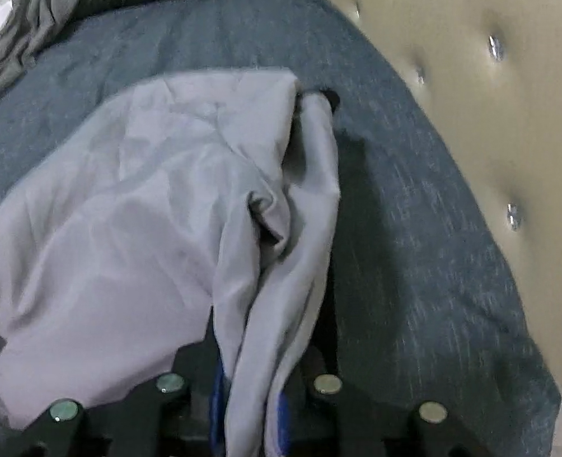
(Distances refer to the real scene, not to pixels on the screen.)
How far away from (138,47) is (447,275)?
586 mm

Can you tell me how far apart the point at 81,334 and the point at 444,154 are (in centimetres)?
32.1

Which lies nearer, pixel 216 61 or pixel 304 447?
pixel 304 447

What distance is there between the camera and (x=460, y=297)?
0.721 ft

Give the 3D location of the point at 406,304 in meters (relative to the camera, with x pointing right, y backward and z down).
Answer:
(0.087, -0.221, 0.052)

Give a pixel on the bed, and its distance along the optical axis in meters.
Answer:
(417, 239), 0.250 meters

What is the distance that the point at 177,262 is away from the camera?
145 millimetres

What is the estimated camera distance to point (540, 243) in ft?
0.69

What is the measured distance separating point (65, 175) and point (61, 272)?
0.222ft

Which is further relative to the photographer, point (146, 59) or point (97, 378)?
point (146, 59)

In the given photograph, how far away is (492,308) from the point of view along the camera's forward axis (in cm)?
21.3

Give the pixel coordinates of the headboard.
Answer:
[501, 71]

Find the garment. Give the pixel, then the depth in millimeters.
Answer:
(137, 204), 153 millimeters

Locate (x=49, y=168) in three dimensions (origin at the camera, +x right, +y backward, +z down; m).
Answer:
(-0.146, -0.180, -0.038)

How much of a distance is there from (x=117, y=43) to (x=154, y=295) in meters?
0.61

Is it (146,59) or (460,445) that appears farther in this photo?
(146,59)

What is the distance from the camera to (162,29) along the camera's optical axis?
544 millimetres

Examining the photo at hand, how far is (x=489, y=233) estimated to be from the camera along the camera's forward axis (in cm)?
24.9

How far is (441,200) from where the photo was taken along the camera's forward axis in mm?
270

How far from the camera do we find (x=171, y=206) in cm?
14.9
